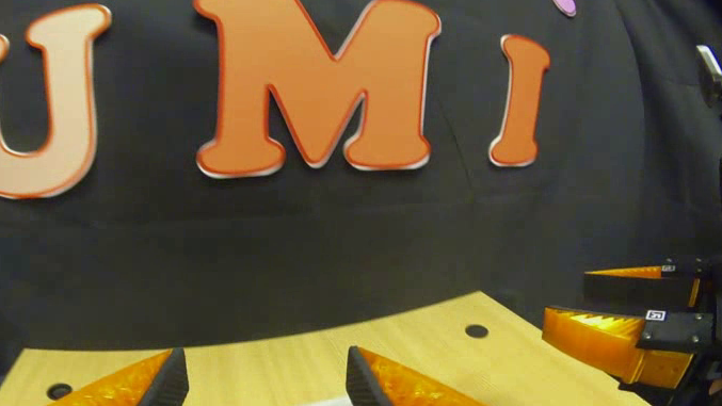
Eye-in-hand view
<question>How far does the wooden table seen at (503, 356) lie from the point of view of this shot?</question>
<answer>48.5 cm</answer>
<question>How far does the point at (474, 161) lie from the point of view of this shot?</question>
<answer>52.8 cm</answer>
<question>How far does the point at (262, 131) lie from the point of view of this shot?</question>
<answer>37.1 cm</answer>
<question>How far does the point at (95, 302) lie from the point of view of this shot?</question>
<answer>35.1 cm</answer>
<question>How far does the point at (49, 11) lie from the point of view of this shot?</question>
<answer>20.3 cm</answer>
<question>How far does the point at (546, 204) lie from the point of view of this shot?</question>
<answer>60.9 cm</answer>
